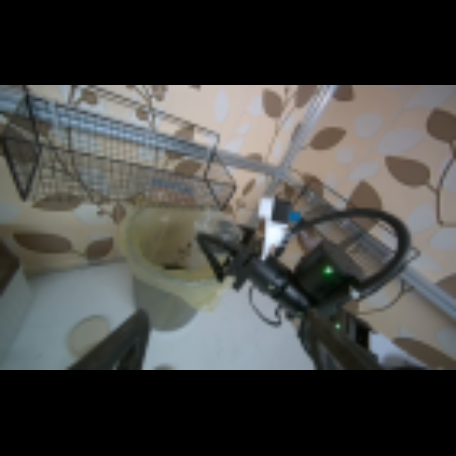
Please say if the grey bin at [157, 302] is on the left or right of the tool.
Left
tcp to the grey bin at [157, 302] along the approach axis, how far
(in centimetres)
19.8 centimeters
